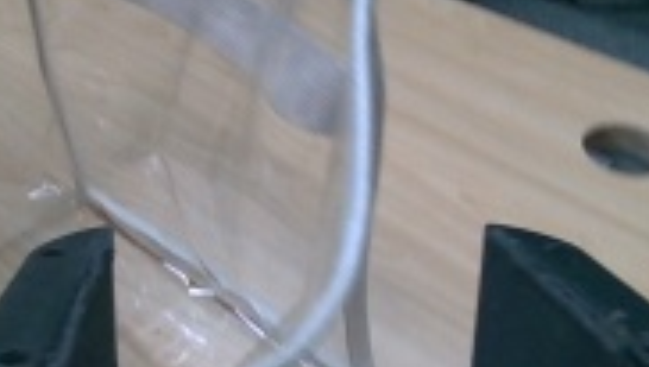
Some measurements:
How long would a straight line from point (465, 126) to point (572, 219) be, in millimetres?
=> roughly 93 mm
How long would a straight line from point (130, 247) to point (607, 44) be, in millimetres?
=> roughly 1604 mm
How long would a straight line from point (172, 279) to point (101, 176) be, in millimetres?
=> roughly 96 mm
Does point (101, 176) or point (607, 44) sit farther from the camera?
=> point (607, 44)
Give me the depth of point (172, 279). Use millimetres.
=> roughly 387 mm
